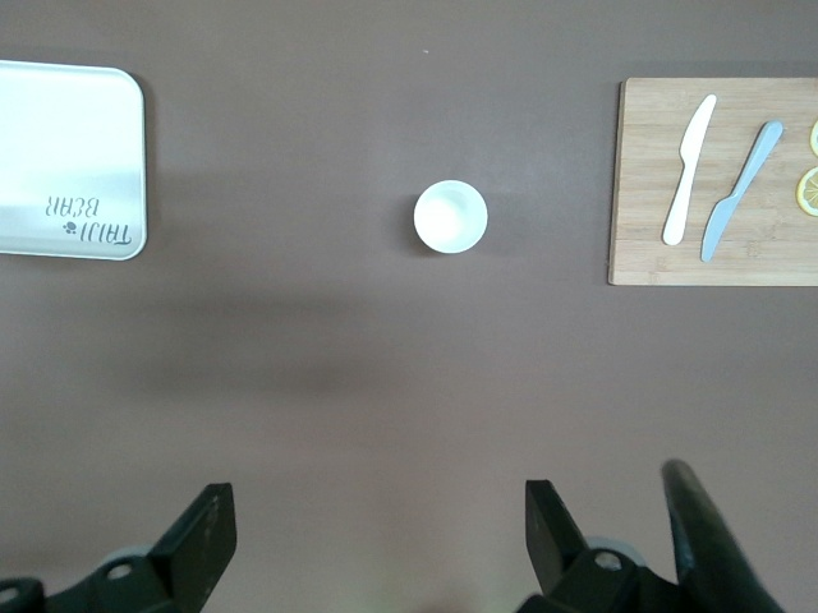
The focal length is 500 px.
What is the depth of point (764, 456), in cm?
64.4
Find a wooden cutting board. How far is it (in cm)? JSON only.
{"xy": [768, 248], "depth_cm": 58.9}
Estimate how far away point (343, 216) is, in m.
0.599
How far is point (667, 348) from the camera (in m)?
0.622
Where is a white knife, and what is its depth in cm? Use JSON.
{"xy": [697, 128], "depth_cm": 56.6}
